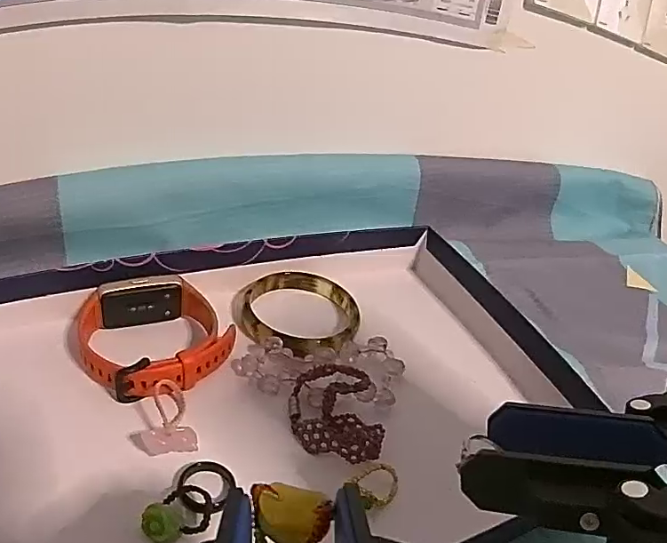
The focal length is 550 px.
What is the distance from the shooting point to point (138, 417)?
0.697ft

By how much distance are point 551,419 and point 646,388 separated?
196 millimetres

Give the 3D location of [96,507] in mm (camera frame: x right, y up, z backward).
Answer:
(-87, -84, -173)

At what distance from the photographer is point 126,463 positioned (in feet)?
0.631

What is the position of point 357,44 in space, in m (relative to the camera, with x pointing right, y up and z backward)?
(0.018, 0.155, -0.351)

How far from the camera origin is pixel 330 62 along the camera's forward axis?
0.350 m

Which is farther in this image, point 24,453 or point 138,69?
point 138,69

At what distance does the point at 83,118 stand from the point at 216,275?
0.128 m

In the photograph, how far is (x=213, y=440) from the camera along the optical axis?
0.212 metres

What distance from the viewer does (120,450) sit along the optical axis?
197 millimetres

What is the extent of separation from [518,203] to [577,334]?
0.176 m

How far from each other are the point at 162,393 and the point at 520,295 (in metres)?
0.240

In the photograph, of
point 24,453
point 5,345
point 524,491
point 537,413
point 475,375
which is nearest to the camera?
point 524,491

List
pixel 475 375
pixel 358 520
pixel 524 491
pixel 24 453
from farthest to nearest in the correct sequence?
pixel 475 375, pixel 24 453, pixel 524 491, pixel 358 520

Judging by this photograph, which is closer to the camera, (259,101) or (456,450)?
(456,450)

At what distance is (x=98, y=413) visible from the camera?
0.209m

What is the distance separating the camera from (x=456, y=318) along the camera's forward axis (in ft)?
1.041

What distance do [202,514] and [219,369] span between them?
78 mm

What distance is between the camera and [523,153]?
476mm

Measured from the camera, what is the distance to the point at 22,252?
290 mm

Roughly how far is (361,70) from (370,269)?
0.142 m

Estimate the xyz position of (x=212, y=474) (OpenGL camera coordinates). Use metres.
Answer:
(-0.046, -0.077, -0.197)

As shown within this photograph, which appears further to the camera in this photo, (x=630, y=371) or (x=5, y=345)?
(x=630, y=371)
